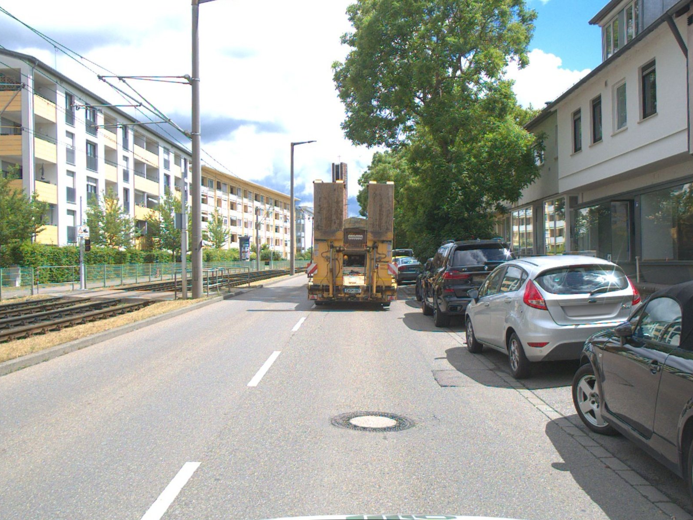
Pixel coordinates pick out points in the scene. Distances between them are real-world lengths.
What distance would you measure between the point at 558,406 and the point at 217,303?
51.6 feet

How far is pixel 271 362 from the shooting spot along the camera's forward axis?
1014 cm

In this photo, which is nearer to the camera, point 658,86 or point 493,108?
point 658,86

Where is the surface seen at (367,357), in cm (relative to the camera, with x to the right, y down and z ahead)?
(32, 142, 1071)

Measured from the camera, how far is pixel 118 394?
773cm

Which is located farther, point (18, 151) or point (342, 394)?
point (18, 151)

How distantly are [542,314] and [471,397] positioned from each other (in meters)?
1.48

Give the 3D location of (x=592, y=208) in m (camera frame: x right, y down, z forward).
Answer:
(8.81, -1.77, 24.80)

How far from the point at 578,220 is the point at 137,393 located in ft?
71.1

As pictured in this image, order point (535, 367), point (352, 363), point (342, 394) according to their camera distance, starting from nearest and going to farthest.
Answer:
point (342, 394)
point (535, 367)
point (352, 363)

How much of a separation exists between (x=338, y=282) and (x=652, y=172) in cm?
959

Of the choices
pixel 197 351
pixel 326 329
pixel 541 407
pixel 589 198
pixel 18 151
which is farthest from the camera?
pixel 18 151

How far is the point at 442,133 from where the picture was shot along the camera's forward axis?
2743cm

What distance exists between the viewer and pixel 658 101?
17.4 m

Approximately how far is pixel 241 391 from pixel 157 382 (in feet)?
4.21

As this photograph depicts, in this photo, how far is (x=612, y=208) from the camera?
25.0m

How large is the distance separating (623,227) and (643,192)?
6.58m

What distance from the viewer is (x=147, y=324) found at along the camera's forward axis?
1489cm

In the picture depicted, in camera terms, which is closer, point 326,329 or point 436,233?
point 326,329

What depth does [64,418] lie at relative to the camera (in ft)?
21.8

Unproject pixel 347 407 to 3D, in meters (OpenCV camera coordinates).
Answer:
(0.01, 1.44, 7.17)

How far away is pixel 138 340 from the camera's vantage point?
1254 cm

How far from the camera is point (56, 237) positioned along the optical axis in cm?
4946
